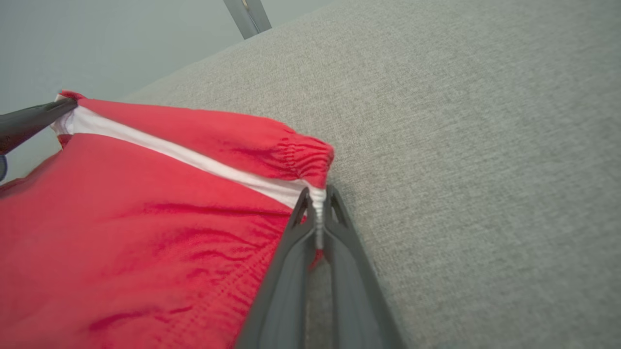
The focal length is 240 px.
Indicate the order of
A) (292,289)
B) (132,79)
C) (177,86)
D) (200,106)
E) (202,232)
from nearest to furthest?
1. (292,289)
2. (202,232)
3. (200,106)
4. (177,86)
5. (132,79)

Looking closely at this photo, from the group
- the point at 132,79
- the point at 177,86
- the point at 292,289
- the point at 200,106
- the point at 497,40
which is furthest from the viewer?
the point at 132,79

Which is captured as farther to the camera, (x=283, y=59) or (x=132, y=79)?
(x=132, y=79)

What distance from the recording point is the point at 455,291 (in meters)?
0.082

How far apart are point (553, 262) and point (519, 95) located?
82 mm

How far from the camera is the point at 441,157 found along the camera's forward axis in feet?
0.361

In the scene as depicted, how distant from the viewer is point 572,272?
75mm

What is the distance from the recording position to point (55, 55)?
53.9 centimetres

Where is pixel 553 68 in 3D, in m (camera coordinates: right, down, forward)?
(0.128, -0.055, 0.120)

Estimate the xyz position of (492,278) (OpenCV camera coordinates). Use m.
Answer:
(0.063, 0.036, 0.081)

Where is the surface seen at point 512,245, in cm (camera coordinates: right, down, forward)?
(7.3, 2.6, 8.4)

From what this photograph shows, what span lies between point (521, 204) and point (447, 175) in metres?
0.028

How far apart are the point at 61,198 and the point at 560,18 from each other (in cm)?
34.9

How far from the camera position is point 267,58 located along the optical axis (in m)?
0.225

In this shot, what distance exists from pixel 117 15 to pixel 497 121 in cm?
72.5

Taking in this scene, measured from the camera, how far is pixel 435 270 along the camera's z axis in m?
0.087

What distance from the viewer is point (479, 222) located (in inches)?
3.59

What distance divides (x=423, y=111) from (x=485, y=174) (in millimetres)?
45

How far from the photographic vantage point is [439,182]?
0.340 feet

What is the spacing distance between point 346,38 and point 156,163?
0.175 meters

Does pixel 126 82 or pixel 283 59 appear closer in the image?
pixel 283 59

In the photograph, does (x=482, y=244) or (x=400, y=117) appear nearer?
(x=482, y=244)

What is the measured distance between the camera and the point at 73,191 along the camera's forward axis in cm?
15.9
